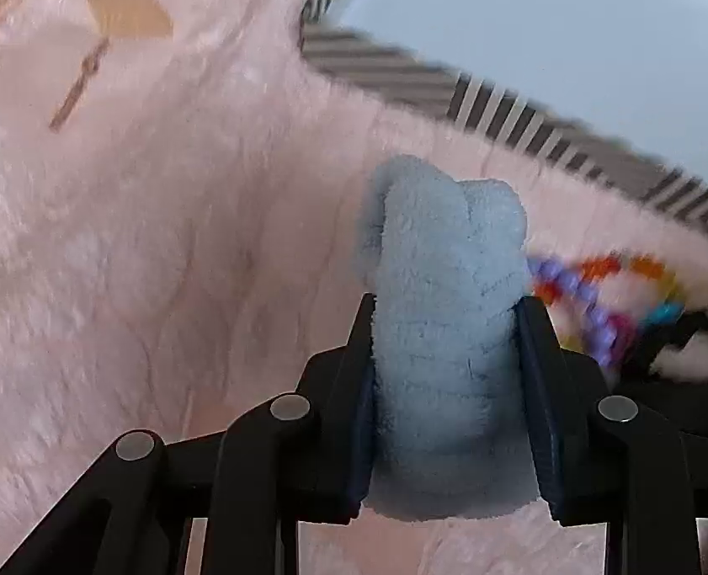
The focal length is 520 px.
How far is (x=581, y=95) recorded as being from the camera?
238 millimetres

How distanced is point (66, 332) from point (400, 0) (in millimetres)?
232

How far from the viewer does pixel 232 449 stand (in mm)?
77

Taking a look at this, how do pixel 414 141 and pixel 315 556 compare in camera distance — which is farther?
pixel 414 141

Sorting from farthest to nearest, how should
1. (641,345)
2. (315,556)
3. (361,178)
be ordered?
(361,178) → (641,345) → (315,556)

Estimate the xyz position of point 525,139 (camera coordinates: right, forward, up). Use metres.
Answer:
(0.076, 0.216, 0.065)

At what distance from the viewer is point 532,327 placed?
98 millimetres

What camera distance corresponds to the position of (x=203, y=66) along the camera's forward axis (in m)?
0.24

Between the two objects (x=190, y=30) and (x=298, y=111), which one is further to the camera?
(x=190, y=30)

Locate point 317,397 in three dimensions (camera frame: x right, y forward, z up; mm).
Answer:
(-7, 91, -20)

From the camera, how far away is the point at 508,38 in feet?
0.81

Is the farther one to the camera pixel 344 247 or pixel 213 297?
pixel 344 247

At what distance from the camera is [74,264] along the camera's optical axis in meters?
0.17

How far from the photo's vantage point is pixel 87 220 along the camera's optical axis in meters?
0.17

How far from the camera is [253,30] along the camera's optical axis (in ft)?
0.73

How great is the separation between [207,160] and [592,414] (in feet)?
0.53

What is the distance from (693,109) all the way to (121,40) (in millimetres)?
330

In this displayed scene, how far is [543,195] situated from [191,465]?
0.19 meters

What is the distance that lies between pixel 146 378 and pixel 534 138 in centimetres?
18.6

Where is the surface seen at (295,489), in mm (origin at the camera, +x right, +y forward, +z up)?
(-9, 73, -30)

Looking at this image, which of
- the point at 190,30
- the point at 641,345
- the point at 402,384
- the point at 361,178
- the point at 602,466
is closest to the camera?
the point at 602,466

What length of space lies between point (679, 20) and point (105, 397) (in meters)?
0.39

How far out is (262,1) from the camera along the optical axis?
0.777 ft
